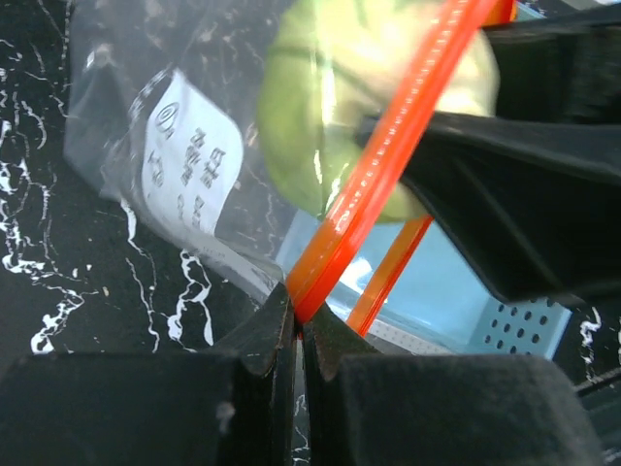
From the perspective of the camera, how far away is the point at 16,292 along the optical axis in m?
0.303

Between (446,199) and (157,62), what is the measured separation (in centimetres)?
28.9

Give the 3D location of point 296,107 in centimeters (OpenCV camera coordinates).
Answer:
(-0.2, -4.4, 13.0)

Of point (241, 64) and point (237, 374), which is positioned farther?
point (241, 64)

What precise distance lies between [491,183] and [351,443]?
3.98 inches

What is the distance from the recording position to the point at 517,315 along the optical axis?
0.307 m

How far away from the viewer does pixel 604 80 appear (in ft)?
0.394

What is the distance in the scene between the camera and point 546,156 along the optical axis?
3.57 inches

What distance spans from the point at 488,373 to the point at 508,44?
13.4cm

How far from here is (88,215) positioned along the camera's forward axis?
1.019 ft

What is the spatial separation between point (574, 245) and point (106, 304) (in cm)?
32.0

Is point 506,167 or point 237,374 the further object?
point 506,167

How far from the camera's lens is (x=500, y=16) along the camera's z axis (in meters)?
0.134

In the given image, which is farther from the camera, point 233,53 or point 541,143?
point 233,53

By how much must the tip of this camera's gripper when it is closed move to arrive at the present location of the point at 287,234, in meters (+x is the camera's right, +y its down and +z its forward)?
(-0.012, -0.020, 0.180)

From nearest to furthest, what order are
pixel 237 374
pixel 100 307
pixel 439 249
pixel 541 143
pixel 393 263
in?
pixel 237 374
pixel 541 143
pixel 393 263
pixel 100 307
pixel 439 249

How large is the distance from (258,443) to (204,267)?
278 millimetres

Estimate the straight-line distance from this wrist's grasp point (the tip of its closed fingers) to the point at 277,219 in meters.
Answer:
0.183

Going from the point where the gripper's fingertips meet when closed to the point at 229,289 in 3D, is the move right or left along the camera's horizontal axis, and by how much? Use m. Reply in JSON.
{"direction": "left", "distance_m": 0.061}

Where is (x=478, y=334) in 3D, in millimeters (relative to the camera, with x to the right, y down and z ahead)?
(157, 89, 339)

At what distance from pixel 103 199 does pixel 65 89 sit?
95 mm

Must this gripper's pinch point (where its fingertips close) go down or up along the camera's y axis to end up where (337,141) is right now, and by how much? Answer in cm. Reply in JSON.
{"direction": "up", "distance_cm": 5.0}

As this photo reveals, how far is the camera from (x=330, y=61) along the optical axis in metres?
0.120

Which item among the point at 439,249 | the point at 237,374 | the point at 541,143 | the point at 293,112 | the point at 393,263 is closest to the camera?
the point at 237,374

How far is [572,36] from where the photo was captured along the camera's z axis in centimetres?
11.6

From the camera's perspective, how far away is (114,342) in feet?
1.025

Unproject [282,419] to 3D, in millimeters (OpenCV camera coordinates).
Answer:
(-4, 32, 66)
